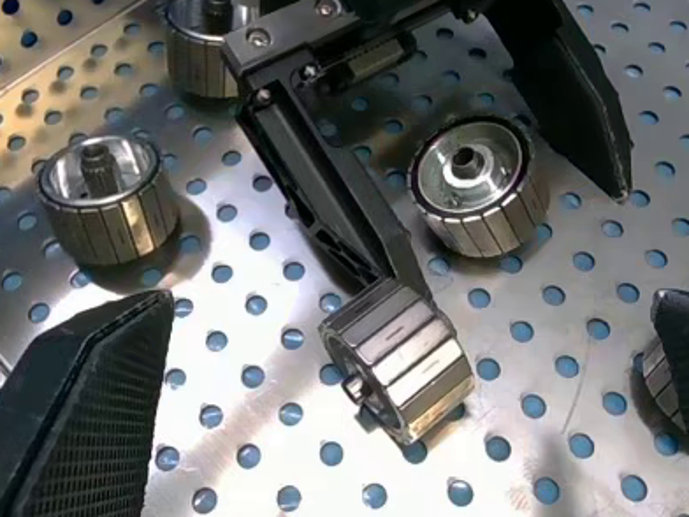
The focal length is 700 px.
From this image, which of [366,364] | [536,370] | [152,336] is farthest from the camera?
[536,370]

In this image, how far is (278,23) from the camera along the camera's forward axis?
0.167m

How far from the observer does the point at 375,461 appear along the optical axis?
7.02 inches

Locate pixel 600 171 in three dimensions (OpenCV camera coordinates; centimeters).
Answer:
(7.9, -2.7, 21.4)

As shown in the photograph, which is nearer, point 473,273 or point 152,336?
point 152,336

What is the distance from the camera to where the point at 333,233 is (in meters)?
0.174

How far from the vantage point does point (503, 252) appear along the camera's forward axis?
0.652 feet

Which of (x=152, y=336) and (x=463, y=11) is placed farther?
(x=463, y=11)

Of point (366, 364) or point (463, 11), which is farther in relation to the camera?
point (463, 11)

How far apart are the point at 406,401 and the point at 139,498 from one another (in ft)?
0.263

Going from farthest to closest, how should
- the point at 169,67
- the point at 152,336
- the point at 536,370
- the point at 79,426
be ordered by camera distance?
1. the point at 169,67
2. the point at 536,370
3. the point at 152,336
4. the point at 79,426

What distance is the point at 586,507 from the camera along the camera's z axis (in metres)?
0.173

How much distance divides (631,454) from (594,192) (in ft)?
0.265

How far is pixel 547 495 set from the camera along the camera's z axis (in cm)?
17.4

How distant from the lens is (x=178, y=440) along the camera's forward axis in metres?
0.180

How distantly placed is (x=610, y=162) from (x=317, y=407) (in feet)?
0.373

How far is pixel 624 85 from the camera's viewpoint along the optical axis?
0.239 m

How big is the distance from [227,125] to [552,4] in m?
0.108

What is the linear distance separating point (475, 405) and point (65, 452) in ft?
0.449

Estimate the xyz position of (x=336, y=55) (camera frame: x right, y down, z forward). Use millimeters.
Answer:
(-2, -54, 183)

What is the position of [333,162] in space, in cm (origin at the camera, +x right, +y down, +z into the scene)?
(-0.3, -2.3, 16.8)

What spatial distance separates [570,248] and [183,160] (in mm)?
124

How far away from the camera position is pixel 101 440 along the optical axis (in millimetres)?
73
